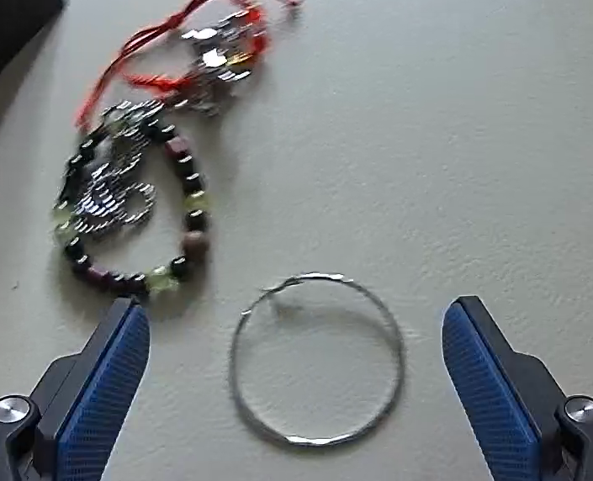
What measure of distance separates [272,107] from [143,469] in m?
0.131

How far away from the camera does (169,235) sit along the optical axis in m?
0.170

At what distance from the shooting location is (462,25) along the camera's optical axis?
185 mm

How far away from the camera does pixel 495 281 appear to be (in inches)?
5.99

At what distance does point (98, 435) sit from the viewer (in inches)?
3.25

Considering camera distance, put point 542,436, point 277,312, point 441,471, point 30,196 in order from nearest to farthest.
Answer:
point 542,436 < point 441,471 < point 277,312 < point 30,196

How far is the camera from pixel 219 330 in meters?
0.158

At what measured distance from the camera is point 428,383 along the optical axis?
0.476 feet

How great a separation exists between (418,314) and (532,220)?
0.049 metres

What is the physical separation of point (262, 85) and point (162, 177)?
0.165ft

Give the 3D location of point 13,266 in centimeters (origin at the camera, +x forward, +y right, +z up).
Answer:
(17.1, -10.4, -1.2)

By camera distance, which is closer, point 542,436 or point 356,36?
point 542,436

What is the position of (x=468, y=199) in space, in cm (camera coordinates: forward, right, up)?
(16.2, 5.6, 1.2)

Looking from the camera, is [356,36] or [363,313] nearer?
[363,313]

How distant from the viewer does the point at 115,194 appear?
0.577 feet

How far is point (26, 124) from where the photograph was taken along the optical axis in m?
0.193

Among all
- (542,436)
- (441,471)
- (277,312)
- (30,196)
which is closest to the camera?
(542,436)

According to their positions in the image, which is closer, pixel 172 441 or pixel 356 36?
pixel 172 441

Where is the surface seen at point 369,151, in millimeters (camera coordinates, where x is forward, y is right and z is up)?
(172, 25, 30)

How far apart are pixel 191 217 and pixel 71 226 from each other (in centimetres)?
4.6

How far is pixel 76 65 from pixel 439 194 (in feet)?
0.518

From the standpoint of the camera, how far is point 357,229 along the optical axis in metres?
0.164
